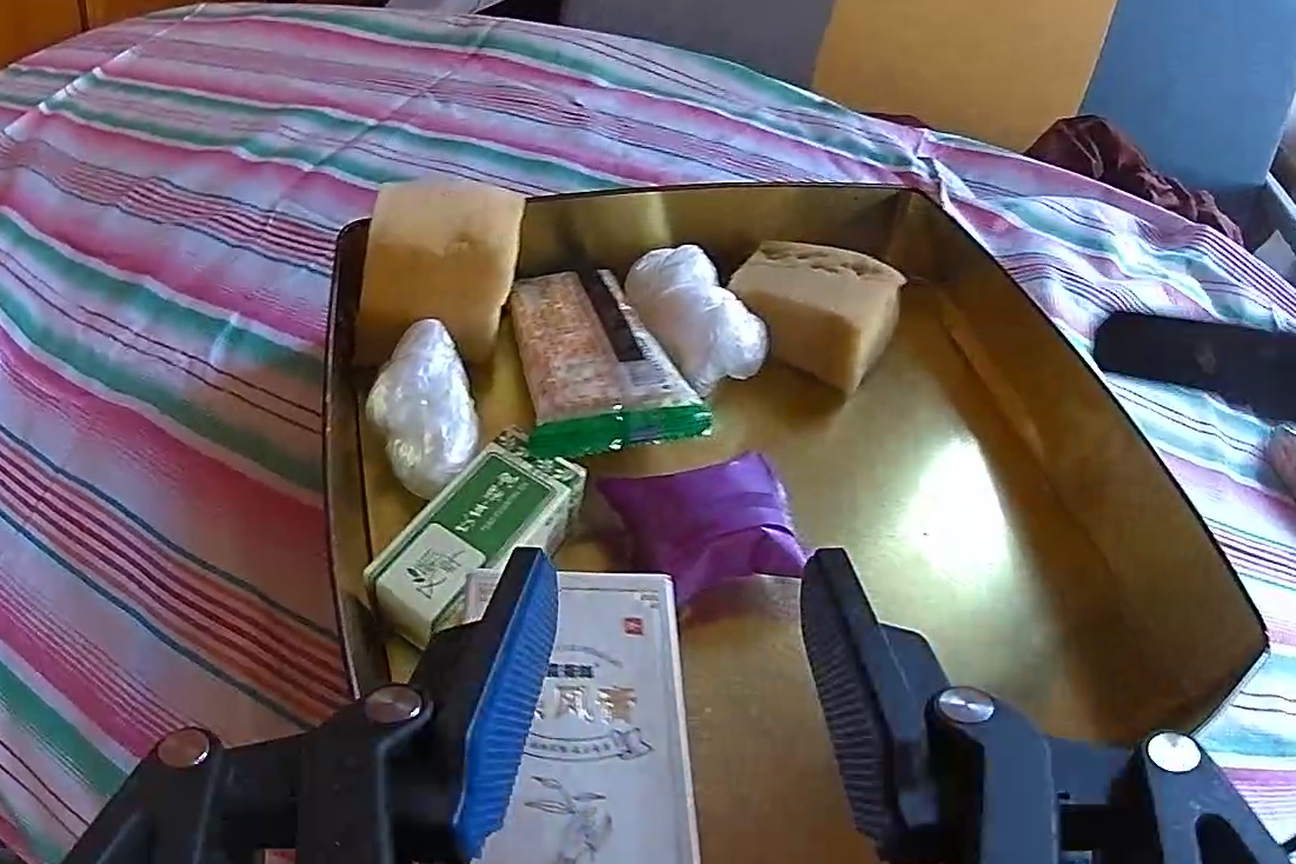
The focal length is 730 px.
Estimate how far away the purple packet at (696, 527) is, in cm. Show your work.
Real span ≈ 5.2 cm
Opposite edges: (631, 546), (787, 502)
Apparent span = √((787 − 631)² + (546 − 502)²) = 162 px
Depth = focal length × real span / apparent span = 730 × 5.2 / 162 = 23.4 cm
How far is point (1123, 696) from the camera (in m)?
0.220
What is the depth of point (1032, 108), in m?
0.889
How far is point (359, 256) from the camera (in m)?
0.250
